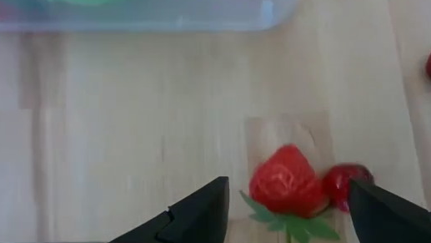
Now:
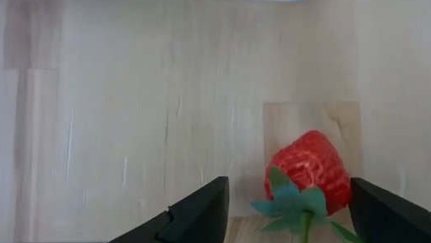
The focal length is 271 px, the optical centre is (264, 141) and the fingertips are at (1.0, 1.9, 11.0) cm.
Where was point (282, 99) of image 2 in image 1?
[260, 114]
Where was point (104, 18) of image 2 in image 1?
[101, 60]
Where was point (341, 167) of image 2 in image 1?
[311, 173]
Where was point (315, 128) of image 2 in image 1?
[289, 139]
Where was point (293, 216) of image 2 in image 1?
[275, 221]
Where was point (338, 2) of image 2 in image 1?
[303, 27]
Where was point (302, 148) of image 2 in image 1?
[276, 162]
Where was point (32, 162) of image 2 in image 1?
[47, 183]
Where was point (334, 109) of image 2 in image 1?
[306, 120]
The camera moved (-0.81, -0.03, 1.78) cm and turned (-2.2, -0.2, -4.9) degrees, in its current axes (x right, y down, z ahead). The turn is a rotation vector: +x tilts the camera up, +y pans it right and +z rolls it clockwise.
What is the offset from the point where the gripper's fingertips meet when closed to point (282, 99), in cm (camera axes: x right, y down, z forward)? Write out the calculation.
In image 1: (260, 114)
Lens distortion: small
With the camera's turn undone = (260, 114) rotated by (2.2, 0.2, 4.9) degrees = (264, 103)
Shift in x = 264 - 282 = -18 px
Pixels from centre = 264 - 264 = 0 px
Depth = (focal length * move right - pixels from centre * move ahead) / shift = (271 * (-0.81) - 0 * 1.78) / (-18) = (-219.51 - 0) / (-18) = -219.51 / (-18) = 12.2 cm
Right of the camera = (x - centre x) * depth / focal length = (282 - 264) * 12.2 / 271 = 0.8 cm
Down from the camera = (y - centre y) * depth / focal length = (99 - 141) * 12.2 / 271 = -1.9 cm
Offset = (right, down, depth) - fingertips = (0.8, -1.9, 12.2) - (1.0, 1.9, 11.0) = (-0.2, -3.8, 1.2) cm
Would closing now pinch that exact spot? no
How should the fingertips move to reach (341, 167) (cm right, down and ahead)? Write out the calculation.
In image 1: (311, 173)
Lens distortion: small
With the camera's turn undone = (311, 173) rotated by (2.2, 0.2, 4.9) degrees = (309, 166)
Shift in x = 309 - 341 = -32 px
Pixels from centre = 309 - 264 = 45 px
Depth = (focal length * move right - pixels from centre * move ahead) / shift = (271 * (-0.81) - 45 * 1.78) / (-32) = (-219.51 - 80.1) / (-32) = -299.61 / (-32) = 9.4 cm
Right of the camera = (x - centre x) * depth / focal length = (341 - 264) * 9.4 / 271 = 2.7 cm
Down from the camera = (y - centre y) * depth / focal length = (167 - 141) * 9.4 / 271 = 0.9 cm
Offset = (right, down, depth) - fingertips = (2.7, 0.9, 9.4) - (1.0, 1.9, 11.0) = (1.7, -1.0, -1.6) cm
Would closing now pinch that exact spot? maybe
